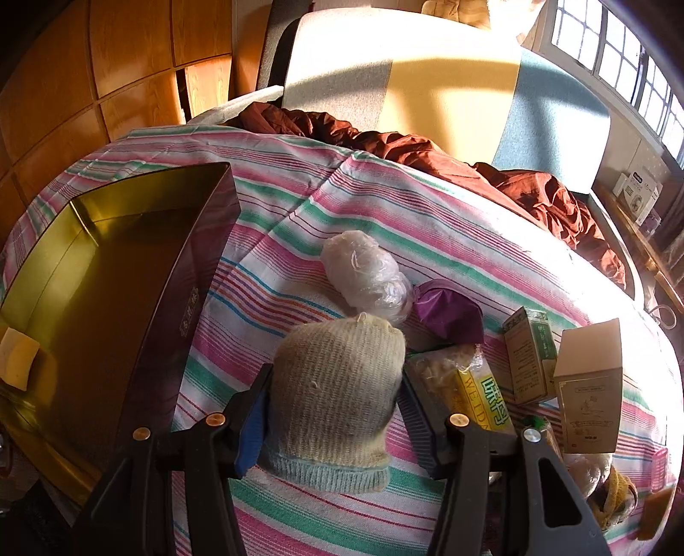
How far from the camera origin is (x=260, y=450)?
0.084m

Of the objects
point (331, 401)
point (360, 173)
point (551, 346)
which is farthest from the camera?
point (360, 173)

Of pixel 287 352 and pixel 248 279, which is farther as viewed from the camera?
pixel 248 279

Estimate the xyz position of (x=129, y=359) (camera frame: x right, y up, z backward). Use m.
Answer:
(-0.155, -0.046, -0.149)

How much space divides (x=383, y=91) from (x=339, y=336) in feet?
2.813

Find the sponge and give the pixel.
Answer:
(17, 357)

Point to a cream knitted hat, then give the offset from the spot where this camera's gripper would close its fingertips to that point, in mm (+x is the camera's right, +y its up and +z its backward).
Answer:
[338,385], offset (0, 5, 38)

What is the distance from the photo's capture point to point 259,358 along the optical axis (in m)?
0.160

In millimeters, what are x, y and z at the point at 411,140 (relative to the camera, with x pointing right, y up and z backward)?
(108, 228, -317)

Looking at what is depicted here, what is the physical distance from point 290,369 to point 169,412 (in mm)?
99

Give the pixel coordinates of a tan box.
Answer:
(590, 394)

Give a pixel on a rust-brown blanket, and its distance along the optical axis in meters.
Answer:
(428,150), 0.307 meters

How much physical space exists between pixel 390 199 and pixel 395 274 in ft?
0.459

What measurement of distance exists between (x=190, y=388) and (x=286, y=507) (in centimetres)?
9.5

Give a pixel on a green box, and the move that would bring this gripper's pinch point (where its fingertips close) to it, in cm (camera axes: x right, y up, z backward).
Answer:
(528,355), offset (14.1, -0.5, -2.3)

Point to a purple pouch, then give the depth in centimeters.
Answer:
(447, 310), 15.3 centimeters

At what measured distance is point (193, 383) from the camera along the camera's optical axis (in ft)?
0.484

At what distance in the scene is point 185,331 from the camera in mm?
149

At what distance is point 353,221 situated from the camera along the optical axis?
24.1 cm

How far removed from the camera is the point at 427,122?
2.103 ft

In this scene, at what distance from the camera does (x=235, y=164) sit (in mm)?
301

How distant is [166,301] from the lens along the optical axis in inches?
4.88
